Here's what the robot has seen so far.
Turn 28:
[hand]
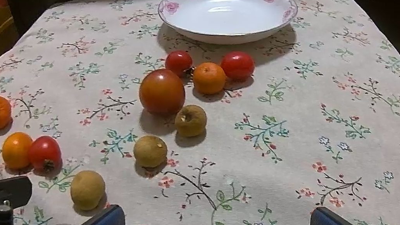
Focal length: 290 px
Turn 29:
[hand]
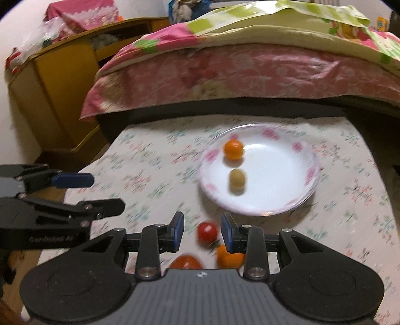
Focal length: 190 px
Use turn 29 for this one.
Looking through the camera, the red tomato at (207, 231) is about twenty-one centimetres away.
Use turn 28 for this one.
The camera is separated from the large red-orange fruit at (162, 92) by twenty-three centimetres.
